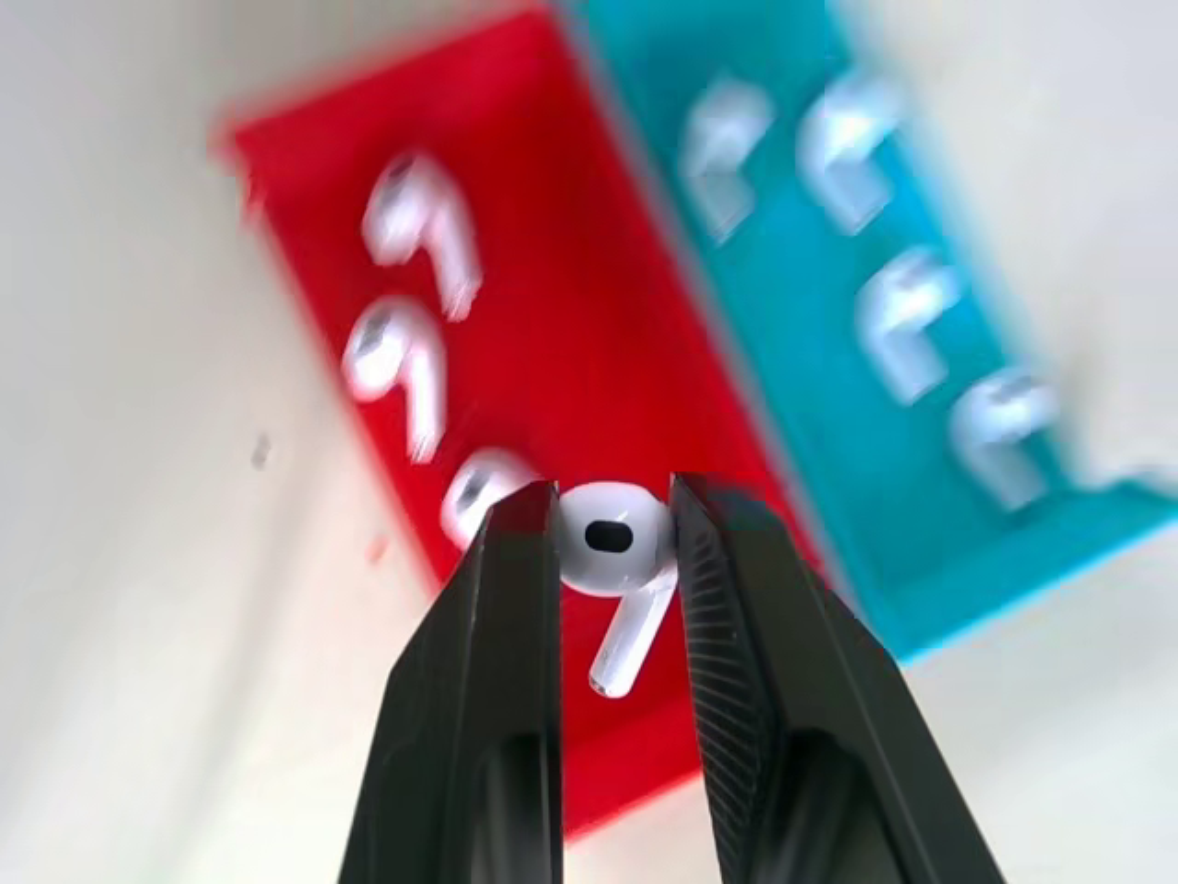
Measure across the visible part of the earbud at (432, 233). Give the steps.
Real span: about 3.1 cm
Edges: (376, 188), (481, 272)
Span in the image = sqrt((481 - 376)^2 + (272 - 188)^2) = 134 px
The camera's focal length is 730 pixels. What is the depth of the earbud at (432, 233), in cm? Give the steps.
Distance from the camera = focal length * real span / span in the image = 730 * 3.1 / 134 = 16.9 cm
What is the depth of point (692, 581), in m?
0.087
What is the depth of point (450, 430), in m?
0.175
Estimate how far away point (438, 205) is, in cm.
17.3
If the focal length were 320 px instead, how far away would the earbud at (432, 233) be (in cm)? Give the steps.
Distance from the camera = focal length * real span / span in the image = 320 * 3.1 / 134 = 7.4 cm
